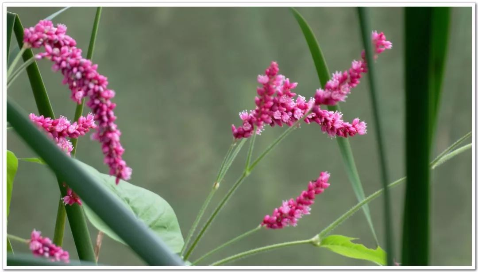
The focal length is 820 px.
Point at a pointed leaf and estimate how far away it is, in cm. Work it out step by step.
Location: (340, 141)
Endpoints: (296, 9), (376, 242)
Apparent size = sqrt((376 - 296)^2 + (242 - 9)^2) = 246 px
Physical size ≈ 11.4 cm
Distance = focal length * physical size / apparent size = 820 * 11.4 / 246 = 38.0 cm
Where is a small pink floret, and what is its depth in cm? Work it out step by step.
Location: (296, 205)
Endpoints: (267, 228), (329, 176)
Apparent size = sqrt((329 - 267)^2 + (228 - 176)^2) = 81 px
Physical size ≈ 3.7 cm
Distance = focal length * physical size / apparent size = 820 * 3.7 / 81 = 37.5 cm
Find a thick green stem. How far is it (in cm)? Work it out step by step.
Location: (47, 112)
Endpoints: (17, 17), (87, 259)
Apparent size = sqrt((87 - 17)^2 + (259 - 17)^2) = 252 px
Physical size ≈ 12.2 cm
Distance = focal length * physical size / apparent size = 820 * 12.2 / 252 = 39.7 cm
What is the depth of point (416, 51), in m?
0.264
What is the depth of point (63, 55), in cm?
33.3
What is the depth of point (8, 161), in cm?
39.0
